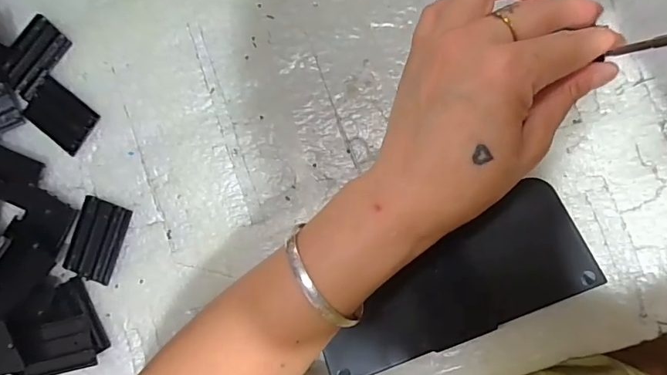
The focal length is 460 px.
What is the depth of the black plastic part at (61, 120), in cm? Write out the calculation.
Opposite edges: (34, 93), (88, 137)
Real size ≈ 5.0 cm
Apparent size = √((88 − 34)² + (137 − 93)²) = 70 px
Depth = focal length × real size ÷ apparent size = 460 × 5.0 ÷ 70 = 32.9 cm
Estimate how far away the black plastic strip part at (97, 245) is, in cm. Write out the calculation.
Opposite edges: (110, 202), (84, 280)
Real size ≈ 5.7 cm
Apparent size = √((110 − 84)² + (280 − 202)²) = 82 px
Depth = focal length × real size ÷ apparent size = 460 × 5.7 ÷ 82 = 32.0 cm
